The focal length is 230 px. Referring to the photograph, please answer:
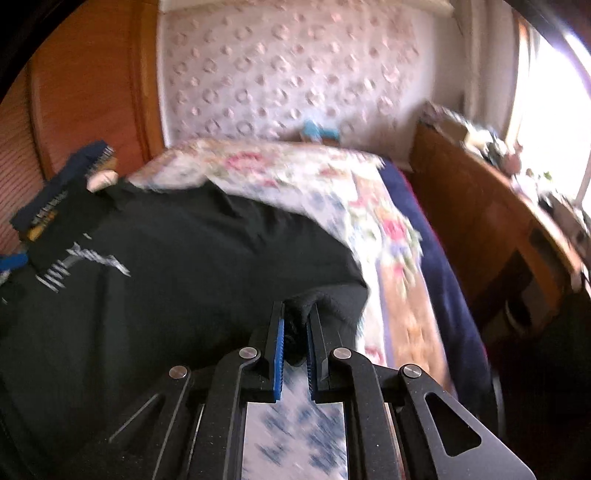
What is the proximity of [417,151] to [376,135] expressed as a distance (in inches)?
14.82

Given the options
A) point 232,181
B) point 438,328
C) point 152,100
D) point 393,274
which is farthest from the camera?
point 152,100

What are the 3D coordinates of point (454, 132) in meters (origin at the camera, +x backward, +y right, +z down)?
(-1.117, 1.057, -0.786)

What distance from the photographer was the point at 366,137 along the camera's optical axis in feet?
5.632

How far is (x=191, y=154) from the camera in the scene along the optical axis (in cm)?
97.2

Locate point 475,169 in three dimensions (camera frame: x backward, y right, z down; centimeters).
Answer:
(-95.2, 102.5, -45.8)

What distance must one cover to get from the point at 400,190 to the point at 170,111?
6.893ft

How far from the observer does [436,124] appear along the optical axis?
4.324ft

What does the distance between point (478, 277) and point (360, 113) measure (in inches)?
58.50

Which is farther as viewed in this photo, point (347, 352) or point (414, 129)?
point (414, 129)

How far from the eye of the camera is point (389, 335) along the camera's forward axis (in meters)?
0.376

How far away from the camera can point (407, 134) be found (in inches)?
64.52

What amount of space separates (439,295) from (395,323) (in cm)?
13.9

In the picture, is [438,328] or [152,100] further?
[152,100]

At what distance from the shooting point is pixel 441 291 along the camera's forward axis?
442 millimetres

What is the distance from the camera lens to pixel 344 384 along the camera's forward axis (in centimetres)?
6.2

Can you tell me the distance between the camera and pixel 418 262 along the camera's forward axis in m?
0.516

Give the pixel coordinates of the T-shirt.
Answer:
(185, 288)
